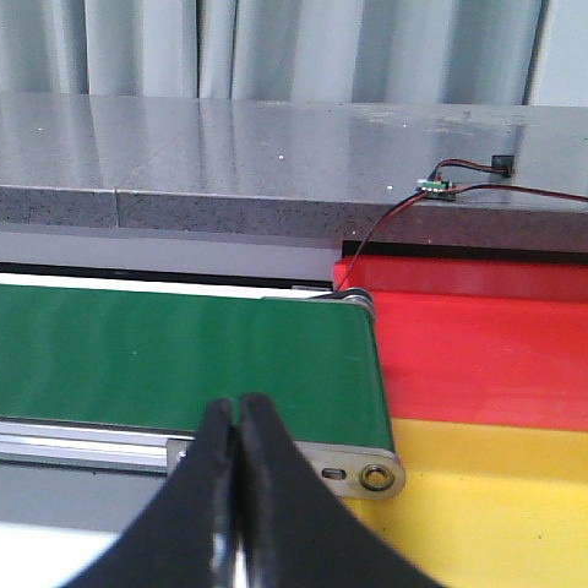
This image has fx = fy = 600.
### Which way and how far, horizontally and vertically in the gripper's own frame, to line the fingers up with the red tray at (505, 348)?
8.6 inches to the right, then 6.1 inches down

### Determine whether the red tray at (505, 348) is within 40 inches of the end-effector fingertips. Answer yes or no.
yes

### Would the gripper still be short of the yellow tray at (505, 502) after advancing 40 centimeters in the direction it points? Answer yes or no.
no

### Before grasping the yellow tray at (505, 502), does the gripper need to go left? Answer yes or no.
no

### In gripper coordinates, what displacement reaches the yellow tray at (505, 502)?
6.0 inches to the right, then 6.7 inches down, then 7.2 inches forward

